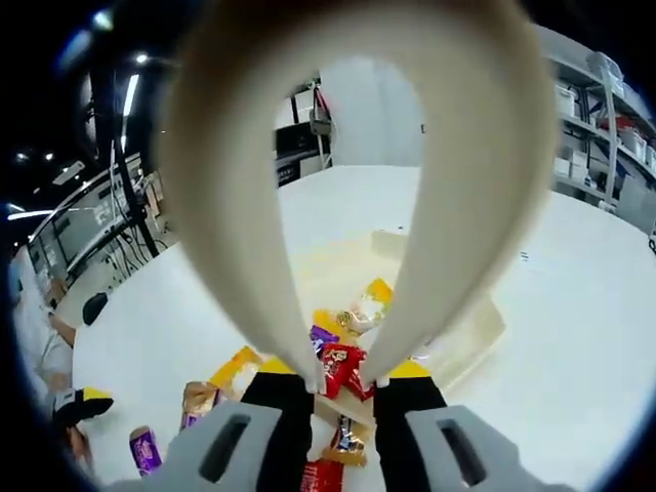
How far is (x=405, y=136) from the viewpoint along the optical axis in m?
2.064

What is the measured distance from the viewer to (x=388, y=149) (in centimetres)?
214.8

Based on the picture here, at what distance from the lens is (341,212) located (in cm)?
43.1

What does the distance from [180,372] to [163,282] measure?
0.763 feet

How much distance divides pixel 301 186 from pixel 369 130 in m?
1.772

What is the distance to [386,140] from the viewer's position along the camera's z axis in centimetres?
208.8

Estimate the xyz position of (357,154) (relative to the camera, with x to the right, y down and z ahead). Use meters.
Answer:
(0.200, -1.129, 2.230)

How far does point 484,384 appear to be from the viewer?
11.6 centimetres

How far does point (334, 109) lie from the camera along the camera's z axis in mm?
2028

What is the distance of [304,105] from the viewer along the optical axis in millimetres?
2769

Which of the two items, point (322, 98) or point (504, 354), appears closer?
point (504, 354)

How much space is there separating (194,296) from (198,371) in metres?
0.136

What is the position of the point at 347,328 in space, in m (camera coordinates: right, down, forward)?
(0.007, 0.059, 0.169)

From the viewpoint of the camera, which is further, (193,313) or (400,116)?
(400,116)

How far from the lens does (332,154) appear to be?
2.361 meters

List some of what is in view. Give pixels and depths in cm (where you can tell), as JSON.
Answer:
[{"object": "red snack packet", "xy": [343, 367], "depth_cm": 12.4}, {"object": "cream tray", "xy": [474, 336]}]

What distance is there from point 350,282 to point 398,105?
7.970 feet

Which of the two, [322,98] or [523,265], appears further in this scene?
[322,98]
